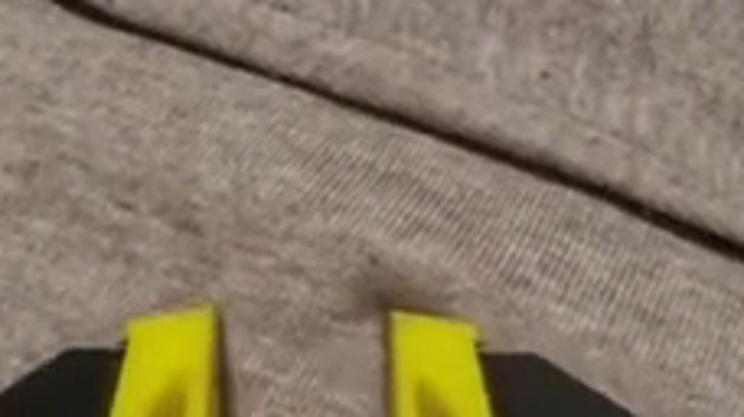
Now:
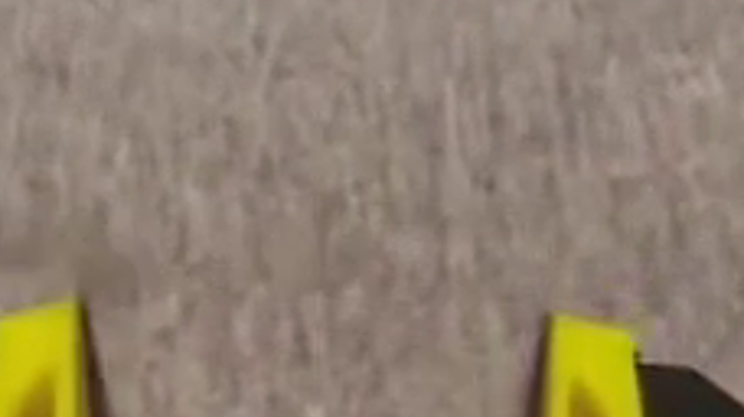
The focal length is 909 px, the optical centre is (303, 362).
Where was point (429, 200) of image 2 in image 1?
out of view
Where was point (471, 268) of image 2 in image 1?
out of view
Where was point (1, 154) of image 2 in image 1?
out of view
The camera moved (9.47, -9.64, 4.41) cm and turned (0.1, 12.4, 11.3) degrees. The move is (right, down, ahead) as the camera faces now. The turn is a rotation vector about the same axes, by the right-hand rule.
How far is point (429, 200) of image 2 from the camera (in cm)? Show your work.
Match in image 1: out of view, so can't triangulate
Estimated depth ≈ 18.2 cm
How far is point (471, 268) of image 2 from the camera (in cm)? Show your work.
Match in image 1: out of view, so can't triangulate
Estimated depth ≈ 17.7 cm
